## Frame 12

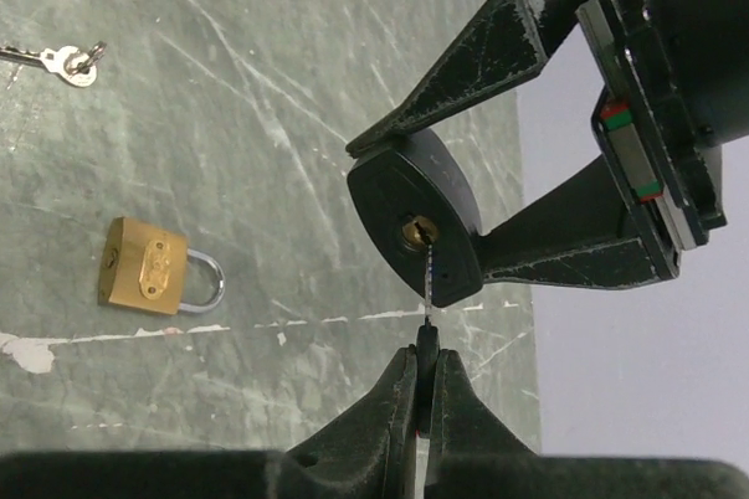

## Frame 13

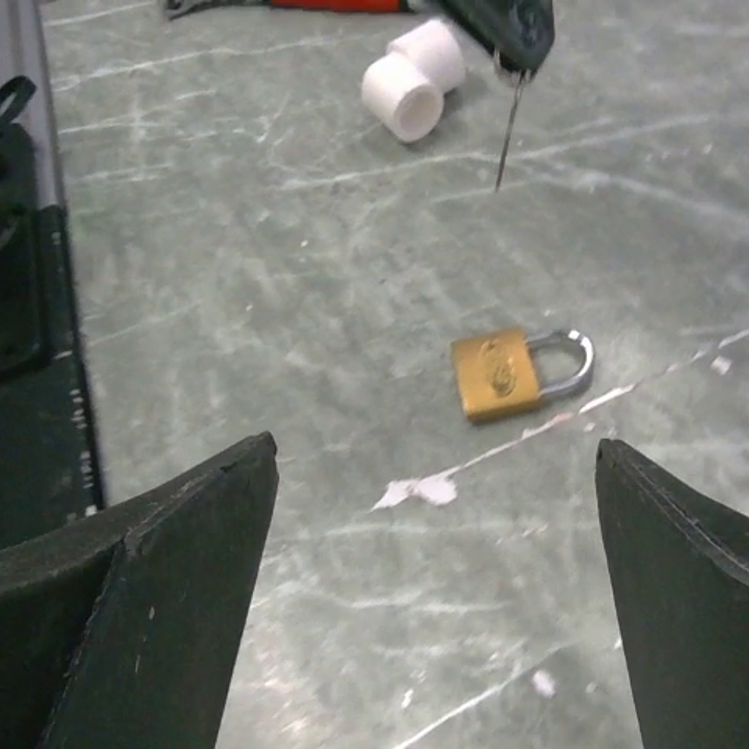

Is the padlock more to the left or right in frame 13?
right
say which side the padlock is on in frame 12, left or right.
left
